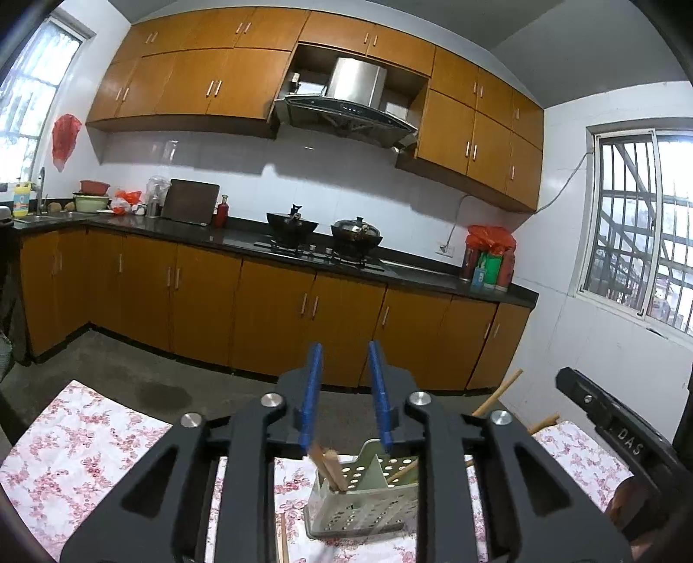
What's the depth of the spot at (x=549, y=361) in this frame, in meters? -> approx. 1.36 meters
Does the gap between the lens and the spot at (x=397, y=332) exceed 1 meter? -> yes
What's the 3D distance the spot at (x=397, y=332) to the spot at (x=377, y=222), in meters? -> approx. 0.83 meters
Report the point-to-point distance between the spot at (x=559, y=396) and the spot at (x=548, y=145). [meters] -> approx. 1.90 meters
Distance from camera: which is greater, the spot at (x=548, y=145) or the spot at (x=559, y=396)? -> the spot at (x=548, y=145)
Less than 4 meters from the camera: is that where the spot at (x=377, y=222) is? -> yes
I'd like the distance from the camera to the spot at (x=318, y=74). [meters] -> approx. 1.56 meters
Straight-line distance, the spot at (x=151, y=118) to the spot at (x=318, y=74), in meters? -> approx. 1.26 meters
